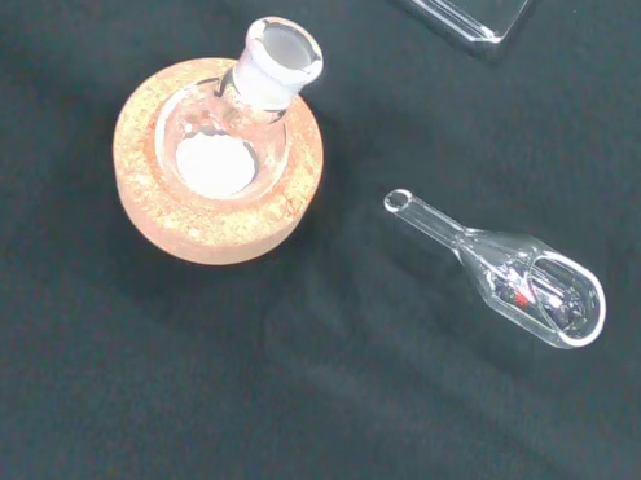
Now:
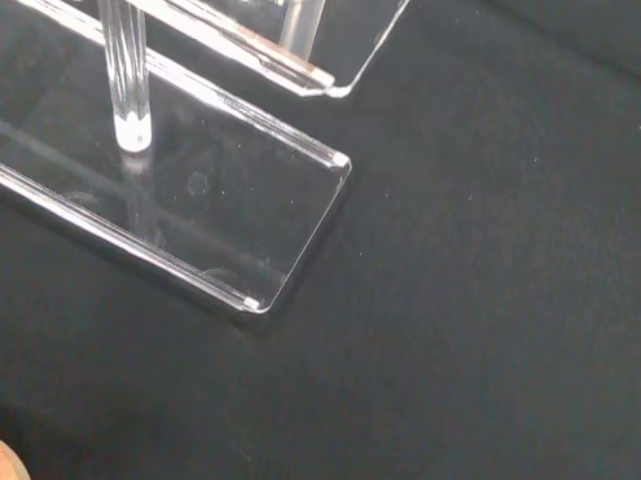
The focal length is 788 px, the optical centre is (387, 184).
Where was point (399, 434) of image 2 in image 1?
[617, 163]
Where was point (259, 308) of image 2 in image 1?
[494, 37]
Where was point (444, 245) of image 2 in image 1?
out of view
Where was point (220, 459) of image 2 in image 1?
[465, 159]
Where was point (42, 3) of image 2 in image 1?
out of view
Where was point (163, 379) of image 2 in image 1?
[413, 85]
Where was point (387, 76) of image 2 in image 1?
out of view
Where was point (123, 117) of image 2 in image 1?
out of view
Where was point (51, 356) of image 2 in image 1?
hidden
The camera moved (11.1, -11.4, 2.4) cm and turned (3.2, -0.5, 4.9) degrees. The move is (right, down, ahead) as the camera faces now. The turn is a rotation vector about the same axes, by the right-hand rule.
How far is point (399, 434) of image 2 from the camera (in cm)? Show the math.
In image 1: (617, 163)
Lens distortion: small
Without the rotation = (617, 163) rotated by (-3.2, 0.5, -4.9) degrees = (624, 187)
Disparity in y = 187 - 434 = -247 px
Pixels from centre = 187 - 184 = 3 px
Depth = (focal length · move down - pixels from centre · move ahead) / disparity = (788 · (-11.4) - 3 · 2.4) / (-247) = (-8983.2 - 7.2) / (-247) = -8990.4 / (-247) = 36.4 cm
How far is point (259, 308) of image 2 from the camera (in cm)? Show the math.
In image 1: (494, 37)
Lens distortion: small
Without the rotation = (494, 37) rotated by (-3.2, 0.5, -4.9) degrees = (489, 73)
Disparity in y = 73 - 308 = -235 px
Pixels from centre = 73 - 184 = -111 px
Depth = (focal length · move down - pixels from centre · move ahead) / disparity = (788 · (-11.4) - (-111) · 2.4) / (-235) = (-8983.2 - (-266.4)) / (-235) = -8716.8 / (-235) = 37.1 cm
